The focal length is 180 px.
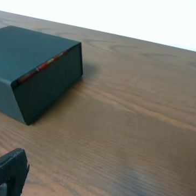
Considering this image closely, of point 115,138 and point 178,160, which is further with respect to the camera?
point 115,138

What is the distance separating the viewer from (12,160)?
0.087 m

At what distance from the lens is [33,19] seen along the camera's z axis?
728mm

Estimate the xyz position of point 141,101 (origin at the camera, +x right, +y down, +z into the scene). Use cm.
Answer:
(9.0, 0.7, 35.8)

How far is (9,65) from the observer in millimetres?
292

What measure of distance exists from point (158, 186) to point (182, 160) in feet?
0.194

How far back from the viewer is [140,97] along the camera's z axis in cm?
36.8

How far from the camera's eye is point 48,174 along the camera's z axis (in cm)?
24.7

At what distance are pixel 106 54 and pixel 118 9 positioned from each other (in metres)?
0.193

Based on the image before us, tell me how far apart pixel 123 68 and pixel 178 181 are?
0.951 ft

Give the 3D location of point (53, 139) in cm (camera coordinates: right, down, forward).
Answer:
(-7.1, 6.6, 29.1)

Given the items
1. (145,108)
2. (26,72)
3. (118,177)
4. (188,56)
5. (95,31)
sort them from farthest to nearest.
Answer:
(95,31) > (188,56) > (145,108) > (26,72) > (118,177)

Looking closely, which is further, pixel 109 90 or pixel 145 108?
pixel 109 90

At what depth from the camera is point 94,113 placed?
1.099 ft

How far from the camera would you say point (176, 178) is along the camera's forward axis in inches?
9.36

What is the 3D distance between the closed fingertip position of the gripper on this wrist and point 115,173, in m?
0.169

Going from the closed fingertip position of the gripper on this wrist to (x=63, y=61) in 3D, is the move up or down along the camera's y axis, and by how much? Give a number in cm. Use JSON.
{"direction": "up", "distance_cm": 10.5}

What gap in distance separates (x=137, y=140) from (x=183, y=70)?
267 millimetres

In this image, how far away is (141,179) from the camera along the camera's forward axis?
0.780ft

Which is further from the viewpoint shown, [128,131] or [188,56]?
[188,56]

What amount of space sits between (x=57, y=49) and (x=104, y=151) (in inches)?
8.04

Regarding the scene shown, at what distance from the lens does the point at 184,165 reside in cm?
25.2

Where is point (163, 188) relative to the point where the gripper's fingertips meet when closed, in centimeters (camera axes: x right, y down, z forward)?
(8.1, 8.6, 13.4)

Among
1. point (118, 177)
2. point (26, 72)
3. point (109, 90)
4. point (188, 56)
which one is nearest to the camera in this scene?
point (118, 177)

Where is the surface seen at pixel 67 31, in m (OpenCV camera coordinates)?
(-0.106, -0.235, 0.634)

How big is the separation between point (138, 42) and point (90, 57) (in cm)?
18.9

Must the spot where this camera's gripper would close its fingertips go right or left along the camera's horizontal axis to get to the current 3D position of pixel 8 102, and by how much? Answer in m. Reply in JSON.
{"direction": "left", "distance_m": 0.146}
